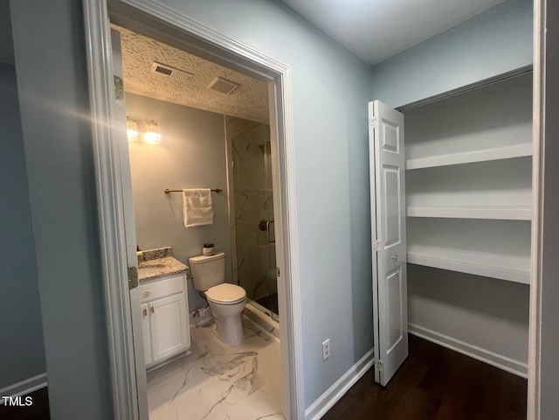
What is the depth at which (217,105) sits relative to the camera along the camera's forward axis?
2.37 metres

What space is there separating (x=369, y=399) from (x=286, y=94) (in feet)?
6.64

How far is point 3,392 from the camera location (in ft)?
2.33

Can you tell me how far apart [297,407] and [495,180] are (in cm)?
210

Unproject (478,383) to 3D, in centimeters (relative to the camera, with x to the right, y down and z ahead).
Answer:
(144, 125, 160)

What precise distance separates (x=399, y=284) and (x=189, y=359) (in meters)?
1.91

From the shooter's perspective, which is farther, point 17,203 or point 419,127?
point 419,127

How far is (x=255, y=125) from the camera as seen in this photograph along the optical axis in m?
2.72

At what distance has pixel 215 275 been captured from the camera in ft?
8.21

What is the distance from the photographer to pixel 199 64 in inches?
61.3

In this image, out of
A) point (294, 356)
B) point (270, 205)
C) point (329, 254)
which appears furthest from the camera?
point (270, 205)

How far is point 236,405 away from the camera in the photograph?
1.49 metres

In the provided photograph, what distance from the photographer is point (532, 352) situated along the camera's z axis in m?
0.44

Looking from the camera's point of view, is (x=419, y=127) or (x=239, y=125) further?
(x=239, y=125)

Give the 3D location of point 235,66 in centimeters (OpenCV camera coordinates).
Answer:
(-22, -71, 111)

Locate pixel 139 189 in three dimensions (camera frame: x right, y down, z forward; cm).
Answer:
(-139, -20, 218)

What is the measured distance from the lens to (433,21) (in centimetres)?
136

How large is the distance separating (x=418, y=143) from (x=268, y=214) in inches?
66.4

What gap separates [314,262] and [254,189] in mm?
1613

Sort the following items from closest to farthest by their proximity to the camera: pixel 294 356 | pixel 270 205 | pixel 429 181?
pixel 294 356 < pixel 429 181 < pixel 270 205

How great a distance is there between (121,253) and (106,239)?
68mm

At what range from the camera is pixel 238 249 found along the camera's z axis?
2.88 m
